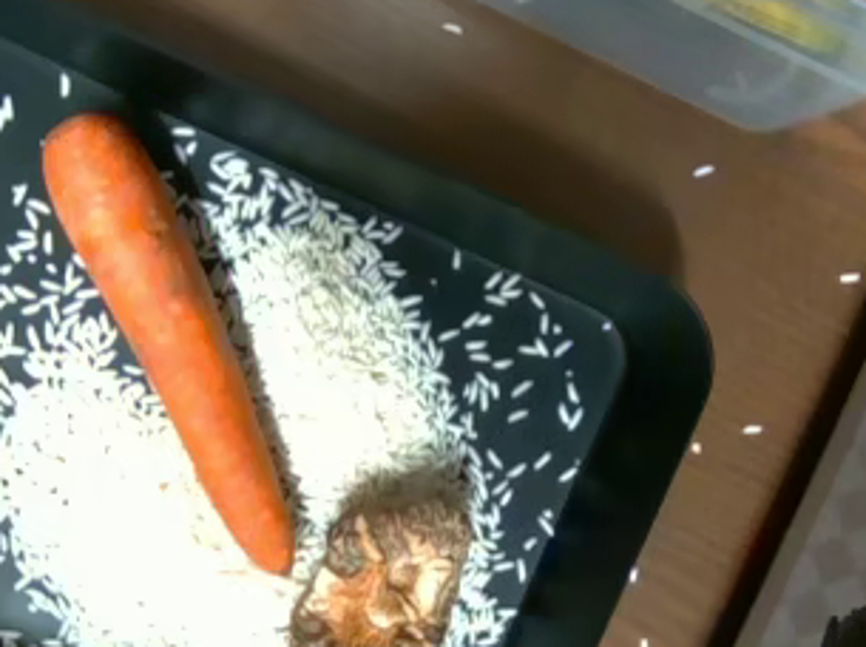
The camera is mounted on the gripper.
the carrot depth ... 23.8 cm
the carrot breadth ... 2.4 cm
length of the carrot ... 12.6 cm
